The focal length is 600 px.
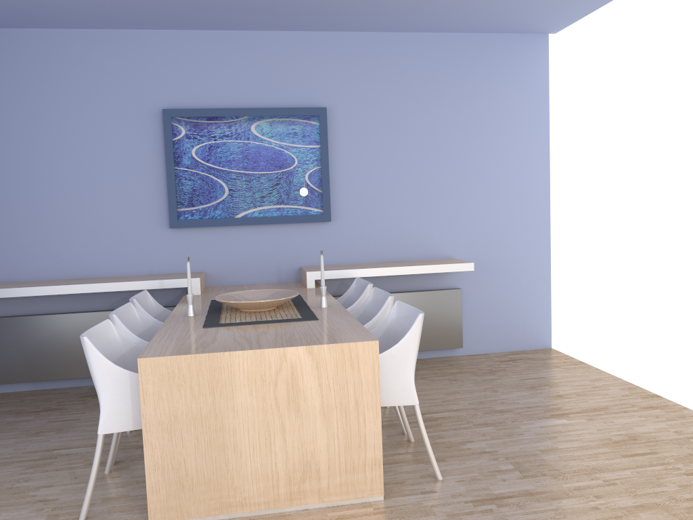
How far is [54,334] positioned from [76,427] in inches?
41.5

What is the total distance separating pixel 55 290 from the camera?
4136 mm

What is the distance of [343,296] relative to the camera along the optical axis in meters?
4.37

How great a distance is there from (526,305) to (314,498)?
319cm

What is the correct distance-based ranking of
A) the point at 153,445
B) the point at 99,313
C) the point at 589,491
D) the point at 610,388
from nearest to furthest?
1. the point at 153,445
2. the point at 589,491
3. the point at 610,388
4. the point at 99,313

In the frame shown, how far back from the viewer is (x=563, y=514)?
2480mm

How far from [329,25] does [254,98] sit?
0.80 m

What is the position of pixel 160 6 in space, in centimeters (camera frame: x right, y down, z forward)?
(-125, -171, 405)

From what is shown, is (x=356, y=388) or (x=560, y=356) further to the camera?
(x=560, y=356)

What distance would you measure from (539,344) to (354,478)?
313 cm

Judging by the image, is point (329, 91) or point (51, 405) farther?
point (329, 91)

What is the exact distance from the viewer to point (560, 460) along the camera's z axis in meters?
3.00

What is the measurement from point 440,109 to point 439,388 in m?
2.27

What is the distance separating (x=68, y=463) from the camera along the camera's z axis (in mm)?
3191

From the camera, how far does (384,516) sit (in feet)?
8.24

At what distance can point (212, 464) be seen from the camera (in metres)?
2.52

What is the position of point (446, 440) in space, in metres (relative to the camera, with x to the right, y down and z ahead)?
(0.55, 0.99, 3.30)

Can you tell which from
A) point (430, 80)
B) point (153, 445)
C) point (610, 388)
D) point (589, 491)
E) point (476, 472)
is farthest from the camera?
point (430, 80)

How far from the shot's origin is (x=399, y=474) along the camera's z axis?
2910 mm

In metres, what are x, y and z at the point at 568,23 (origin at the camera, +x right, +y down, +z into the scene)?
(1.77, -1.89, 4.79)

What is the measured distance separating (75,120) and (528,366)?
3952mm

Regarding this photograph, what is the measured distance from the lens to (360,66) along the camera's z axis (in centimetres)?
482

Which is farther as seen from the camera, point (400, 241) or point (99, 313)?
point (400, 241)
